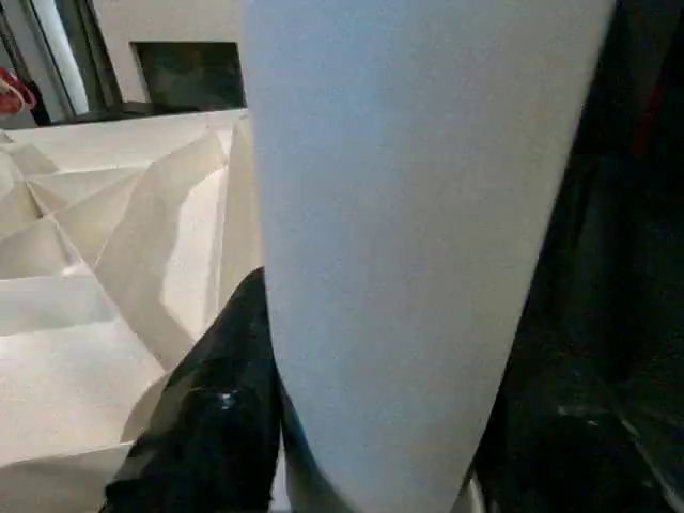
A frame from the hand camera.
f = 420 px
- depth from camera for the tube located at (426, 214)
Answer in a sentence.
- The estimated depth of the tube located at (426, 214) from the camera is 4.8 cm.
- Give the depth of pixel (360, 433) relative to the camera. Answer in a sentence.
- Along the camera's viewing axis, pixel (360, 433) is 6.7 cm out.
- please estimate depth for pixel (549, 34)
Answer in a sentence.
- Pixel (549, 34) is at a depth of 4.0 cm.
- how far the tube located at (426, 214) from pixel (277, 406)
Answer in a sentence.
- From the tube located at (426, 214) to pixel (277, 406) it is 4.5 cm.
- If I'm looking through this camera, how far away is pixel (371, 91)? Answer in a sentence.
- The camera is separated from pixel (371, 91) by 4.3 cm.
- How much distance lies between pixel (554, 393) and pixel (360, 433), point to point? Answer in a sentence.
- Taking depth into account, pixel (554, 393) and pixel (360, 433) are 3.0 cm apart.
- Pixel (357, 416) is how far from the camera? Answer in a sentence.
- Pixel (357, 416) is at a depth of 6.5 cm.
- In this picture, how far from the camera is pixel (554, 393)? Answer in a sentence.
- Pixel (554, 393) is at a depth of 6.2 cm.
